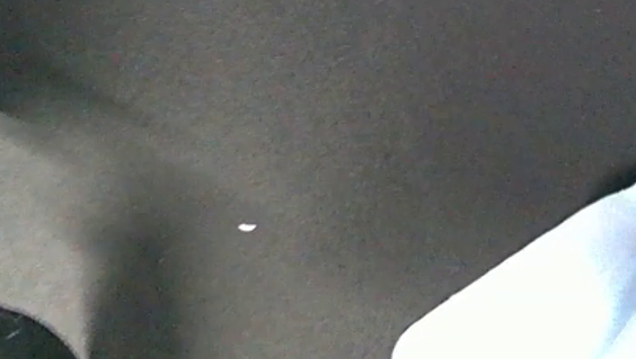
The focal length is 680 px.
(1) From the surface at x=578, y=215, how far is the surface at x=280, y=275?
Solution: Around 67 mm, point to point.
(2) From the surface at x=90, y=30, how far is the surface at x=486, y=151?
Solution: Around 90 mm, point to point.
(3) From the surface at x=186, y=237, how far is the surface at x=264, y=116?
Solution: Around 32 mm, point to point.
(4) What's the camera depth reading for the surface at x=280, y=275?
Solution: The surface at x=280, y=275 sits about 154 mm away.
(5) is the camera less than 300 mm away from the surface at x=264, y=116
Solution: yes
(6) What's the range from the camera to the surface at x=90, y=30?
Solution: That's 146 mm.
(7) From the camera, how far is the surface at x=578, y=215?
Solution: About 148 mm from the camera.
